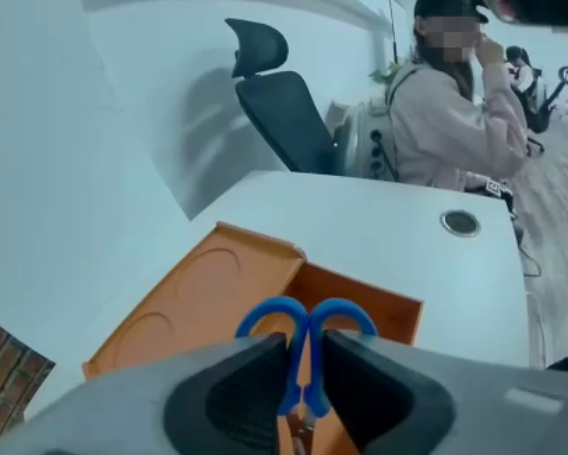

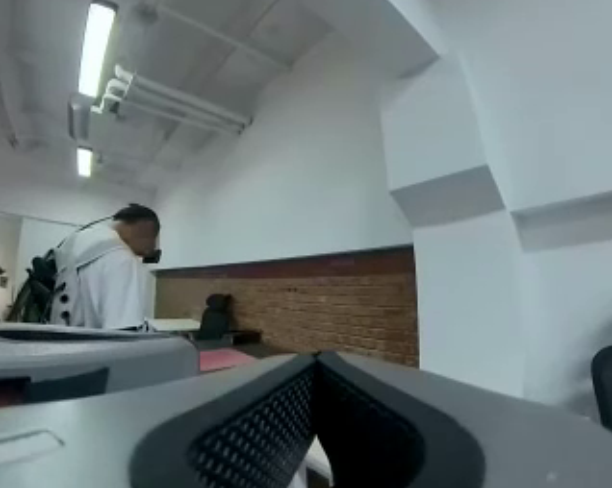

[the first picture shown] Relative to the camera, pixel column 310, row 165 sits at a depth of 0.612 meters.
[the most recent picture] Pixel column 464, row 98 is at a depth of 0.883 meters.
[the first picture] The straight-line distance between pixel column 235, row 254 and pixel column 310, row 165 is 0.450 meters.
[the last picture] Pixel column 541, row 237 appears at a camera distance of 0.934 meters.
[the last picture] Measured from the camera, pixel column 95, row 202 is 4.615 meters away.
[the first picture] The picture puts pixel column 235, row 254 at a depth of 0.242 meters.
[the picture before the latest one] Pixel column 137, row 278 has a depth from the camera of 0.383 meters.
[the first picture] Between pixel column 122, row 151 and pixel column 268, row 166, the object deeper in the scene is pixel column 268, row 166.
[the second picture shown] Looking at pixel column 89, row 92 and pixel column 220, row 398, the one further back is pixel column 89, row 92.
